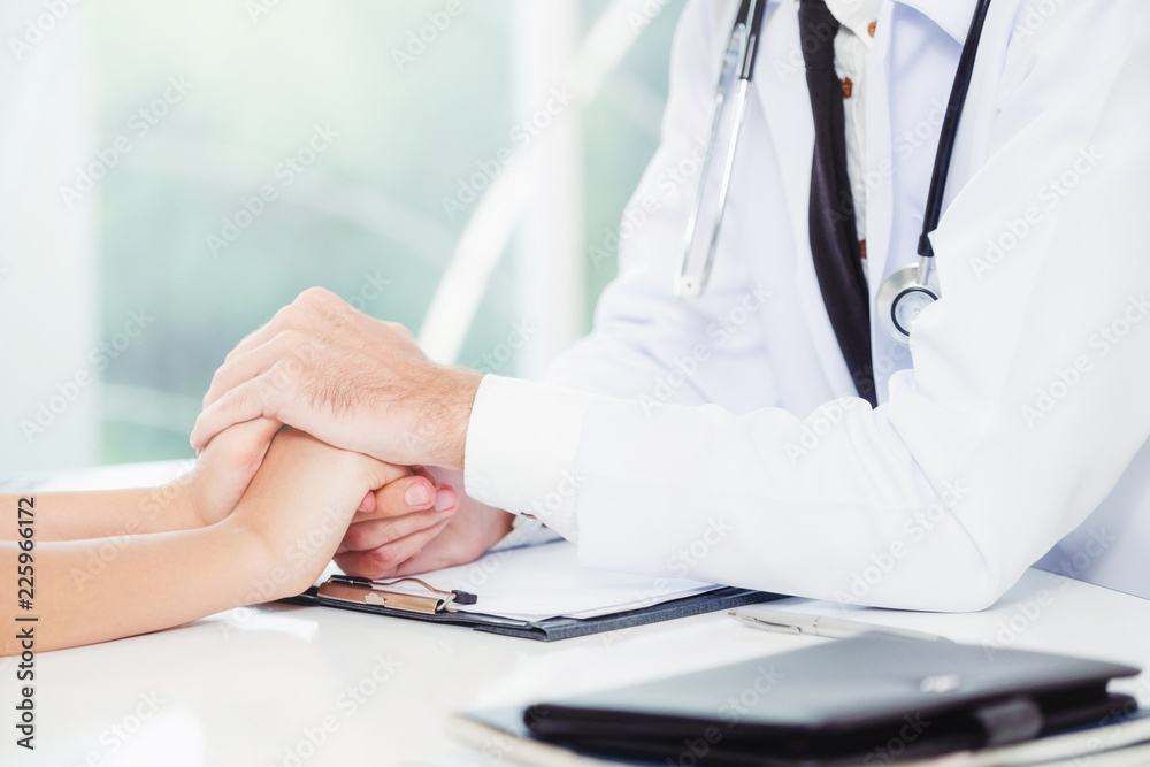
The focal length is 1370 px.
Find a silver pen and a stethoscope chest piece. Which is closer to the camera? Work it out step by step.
Silver pen: pixel (821, 626), depth ~ 69.2 cm
Stethoscope chest piece: pixel (905, 300), depth ~ 87.7 cm
Compare the depths: 69.2 < 87.7
Closer to the camera: silver pen
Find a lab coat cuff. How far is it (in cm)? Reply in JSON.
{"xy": [526, 450], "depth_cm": 79.1}
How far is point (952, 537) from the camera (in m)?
0.750
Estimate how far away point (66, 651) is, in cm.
71.5
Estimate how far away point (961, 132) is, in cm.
88.1
